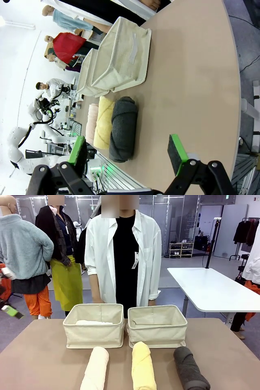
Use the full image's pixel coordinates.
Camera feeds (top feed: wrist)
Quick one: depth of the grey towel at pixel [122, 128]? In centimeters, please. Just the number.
44.8

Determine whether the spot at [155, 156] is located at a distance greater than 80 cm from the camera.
No.

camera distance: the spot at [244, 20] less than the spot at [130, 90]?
No.

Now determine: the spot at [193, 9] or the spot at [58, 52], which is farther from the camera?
spot at [58, 52]

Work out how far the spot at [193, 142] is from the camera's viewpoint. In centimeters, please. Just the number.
28.5

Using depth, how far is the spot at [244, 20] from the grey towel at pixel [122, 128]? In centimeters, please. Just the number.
141.7

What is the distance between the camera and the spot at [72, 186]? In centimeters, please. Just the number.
7.5

